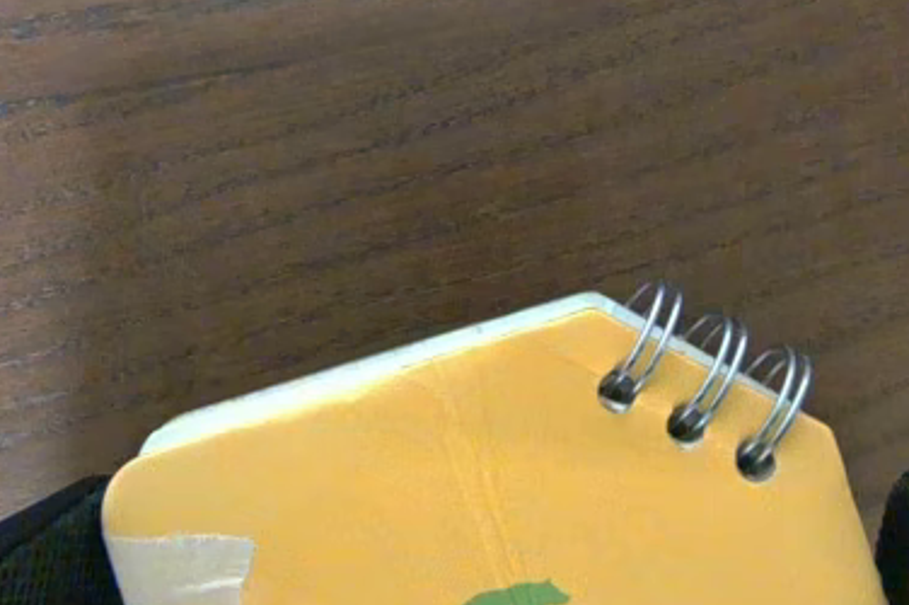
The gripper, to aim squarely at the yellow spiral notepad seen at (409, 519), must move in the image up.
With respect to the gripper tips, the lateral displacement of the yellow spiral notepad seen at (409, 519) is 0.9 cm to the left.
